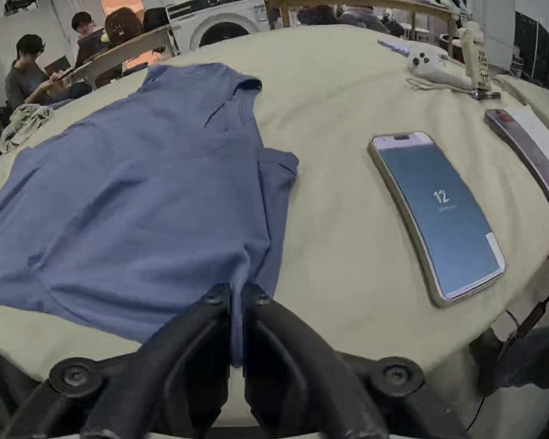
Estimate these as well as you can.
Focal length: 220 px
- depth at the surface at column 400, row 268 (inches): 4.9
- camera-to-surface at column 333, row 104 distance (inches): 9.4
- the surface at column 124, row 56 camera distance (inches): 38.0
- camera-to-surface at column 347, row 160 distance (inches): 7.2
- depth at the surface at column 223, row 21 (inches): 36.0
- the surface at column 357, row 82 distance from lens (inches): 10.9
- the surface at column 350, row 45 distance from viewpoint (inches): 17.4
